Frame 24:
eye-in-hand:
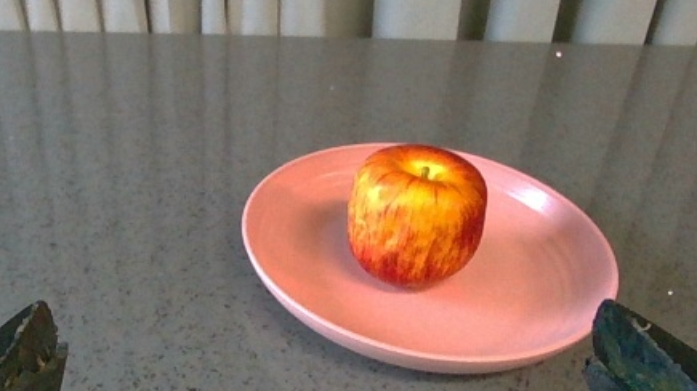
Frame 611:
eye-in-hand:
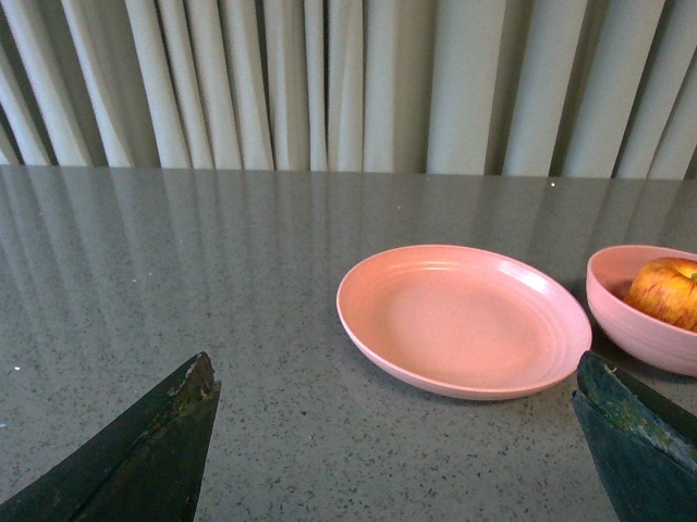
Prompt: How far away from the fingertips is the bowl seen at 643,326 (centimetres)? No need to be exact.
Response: I'd put it at 26 centimeters.

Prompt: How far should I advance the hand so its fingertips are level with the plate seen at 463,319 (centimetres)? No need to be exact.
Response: 22 centimeters more.

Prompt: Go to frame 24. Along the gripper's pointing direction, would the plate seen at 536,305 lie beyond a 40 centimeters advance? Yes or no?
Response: no

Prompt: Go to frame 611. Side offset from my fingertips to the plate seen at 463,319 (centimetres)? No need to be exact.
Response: Maybe 9 centimeters right.

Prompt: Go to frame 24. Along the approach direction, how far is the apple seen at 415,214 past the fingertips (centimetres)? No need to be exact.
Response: Looks like 17 centimeters.

